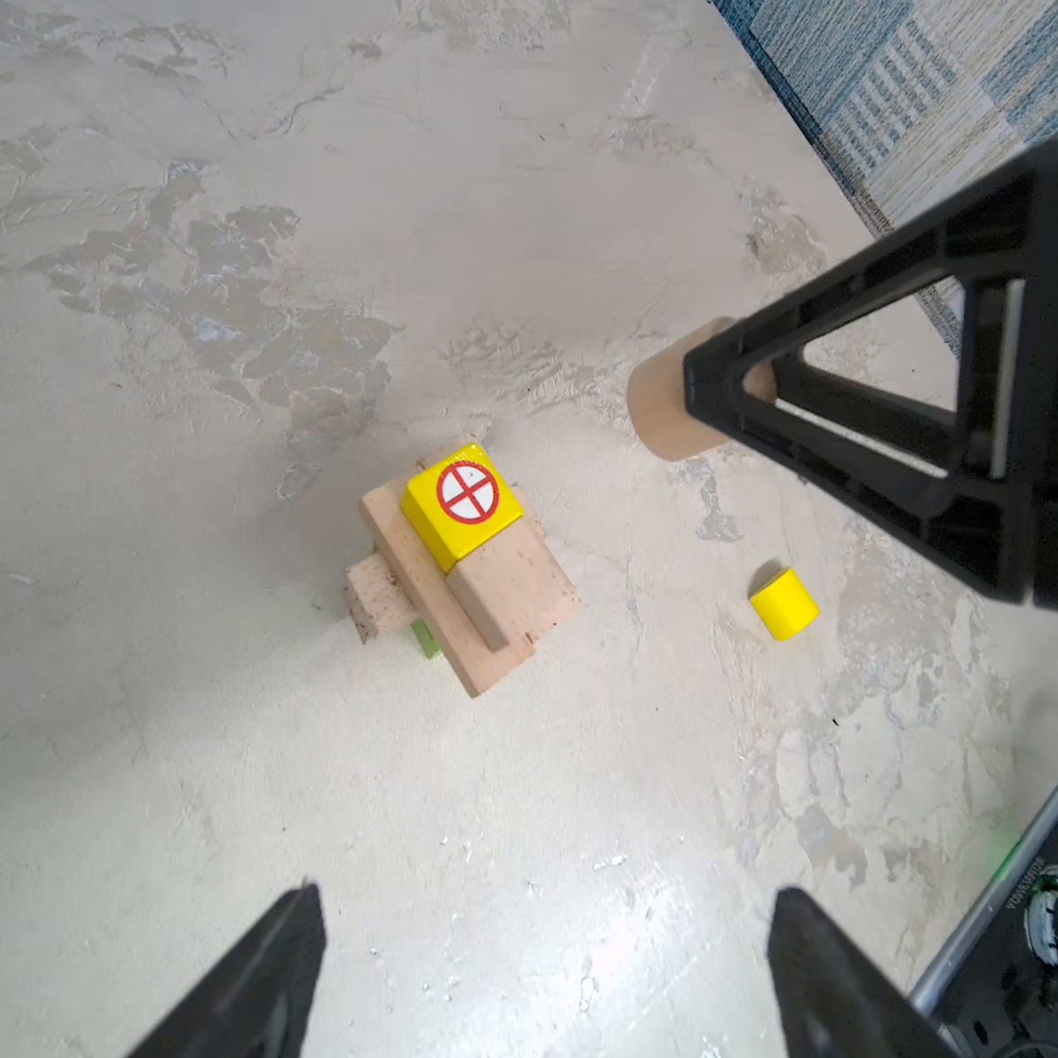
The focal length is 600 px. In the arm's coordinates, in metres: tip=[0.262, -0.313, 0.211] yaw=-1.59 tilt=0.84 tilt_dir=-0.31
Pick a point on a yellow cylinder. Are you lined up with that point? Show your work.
Yellow cylinder: at (784, 603)
Spot straight below the gripper: (407, 784)
Gap right in the picture ≈ 0.213 m
Gap up in the picture ≈ 0.088 m
Picture right, in the arm's axes = (cos(yaw), sin(yaw)) = (cos(-1.59), sin(-1.59)) = (-0.019, -1.000)
Picture up, in the arm's axes = (-sin(yaw), cos(yaw)) = (1.000, -0.019)
Move = gap right × picture right + gap up × picture up = 0.213 × (-0.019, -1.000) + 0.088 × (1.000, -0.019) = (0.084, -0.215) m
Goal = tip + move = (0.262, -0.313) + (0.084, -0.215) = (0.346, -0.528) m
Length of the move = √(0.084² + (-0.215)²) = 0.231 m
Lined up (within 0.02 m)? 0.231 ≥ 0.02, so no
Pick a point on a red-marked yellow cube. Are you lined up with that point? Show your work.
Red-marked yellow cube: at (463, 503)
Spot straight below the gripper: (407, 784)
Gap right in the picture ≈ -0.001 m
Gap up in the picture ≈ 0.086 m
Picture right, in the arm's axes = (cos(yaw), sin(yaw)) = (cos(-1.59), sin(-1.59)) = (-0.019, -1.000)
Picture up, in the arm's axes = (-sin(yaw), cos(yaw)) = (1.000, -0.019)
Move = gap right × picture right + gap up × picture up = -0.001 × (-0.019, -1.000) + 0.086 × (1.000, -0.019) = (0.086, -0.001) m
Goal = tip + move = (0.262, -0.313) + (0.086, -0.001) = (0.348, -0.314) m
Length of the move = √(0.086² + (-0.001)²) = 0.086 m
Lined up (within 0.02 m)? 0.086 ≥ 0.02, so no
